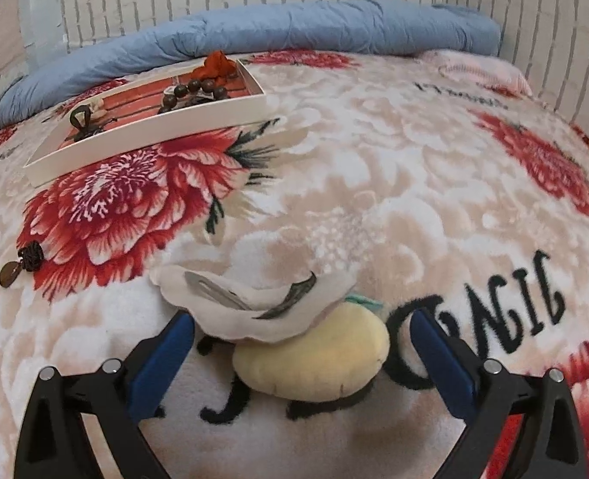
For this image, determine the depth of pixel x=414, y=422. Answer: 0.090 m.
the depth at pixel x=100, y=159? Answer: 0.239 m.
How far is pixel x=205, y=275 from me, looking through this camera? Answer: 0.138 m.
